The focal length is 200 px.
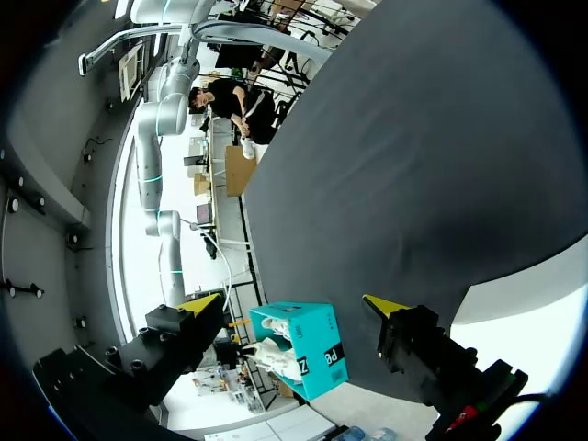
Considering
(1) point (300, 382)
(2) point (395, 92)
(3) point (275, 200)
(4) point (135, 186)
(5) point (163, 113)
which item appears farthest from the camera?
(4) point (135, 186)

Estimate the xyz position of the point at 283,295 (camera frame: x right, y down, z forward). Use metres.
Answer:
(-0.039, 0.313, 0.826)

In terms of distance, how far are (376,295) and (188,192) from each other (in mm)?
3726

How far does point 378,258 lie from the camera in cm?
39.0

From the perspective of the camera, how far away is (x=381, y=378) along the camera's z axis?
0.35 meters

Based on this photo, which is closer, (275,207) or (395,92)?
(395,92)

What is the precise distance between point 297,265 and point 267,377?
351.9 cm

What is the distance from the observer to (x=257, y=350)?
0.59 metres

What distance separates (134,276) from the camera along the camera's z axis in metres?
2.38

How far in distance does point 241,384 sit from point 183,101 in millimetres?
3506

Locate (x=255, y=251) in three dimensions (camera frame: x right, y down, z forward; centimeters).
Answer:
(-20.6, 14.8, 108.4)

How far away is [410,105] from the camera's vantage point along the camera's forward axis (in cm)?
27.0

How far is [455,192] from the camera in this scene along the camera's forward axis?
0.23 meters

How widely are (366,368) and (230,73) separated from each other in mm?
5475

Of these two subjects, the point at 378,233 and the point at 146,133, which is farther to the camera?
the point at 146,133

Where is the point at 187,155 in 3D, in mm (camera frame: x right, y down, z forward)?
(-2202, -1467, 3493)

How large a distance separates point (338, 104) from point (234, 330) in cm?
300.6

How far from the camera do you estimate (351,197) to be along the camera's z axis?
0.45m

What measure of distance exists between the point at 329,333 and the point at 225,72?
527.9cm

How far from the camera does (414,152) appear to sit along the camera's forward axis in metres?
0.29

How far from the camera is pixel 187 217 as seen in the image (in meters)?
3.19

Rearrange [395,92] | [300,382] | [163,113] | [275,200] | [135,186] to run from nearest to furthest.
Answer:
[395,92] < [163,113] < [300,382] < [275,200] < [135,186]

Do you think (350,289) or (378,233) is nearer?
(378,233)
